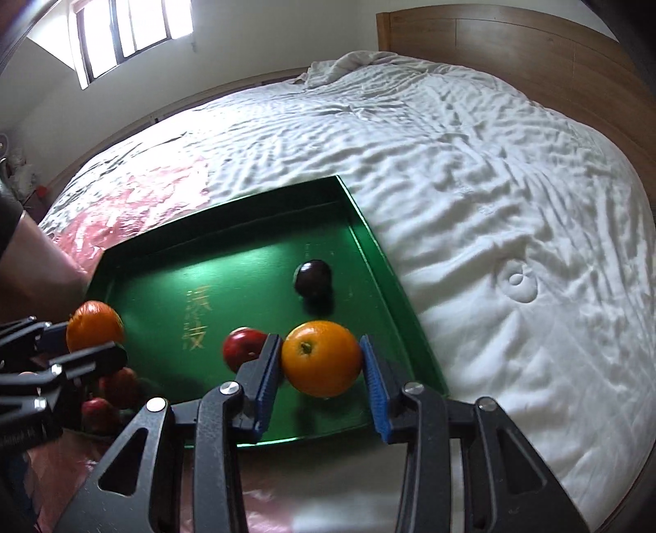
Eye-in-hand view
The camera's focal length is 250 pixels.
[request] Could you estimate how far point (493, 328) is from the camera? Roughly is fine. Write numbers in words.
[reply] fifteen centimetres
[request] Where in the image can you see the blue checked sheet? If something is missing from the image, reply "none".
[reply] none
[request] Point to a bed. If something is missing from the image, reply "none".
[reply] (472, 172)
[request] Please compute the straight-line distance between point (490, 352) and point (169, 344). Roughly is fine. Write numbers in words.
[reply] twenty-four centimetres
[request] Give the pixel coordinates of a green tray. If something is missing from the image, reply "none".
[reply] (394, 283)
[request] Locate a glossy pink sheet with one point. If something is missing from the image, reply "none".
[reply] (135, 197)
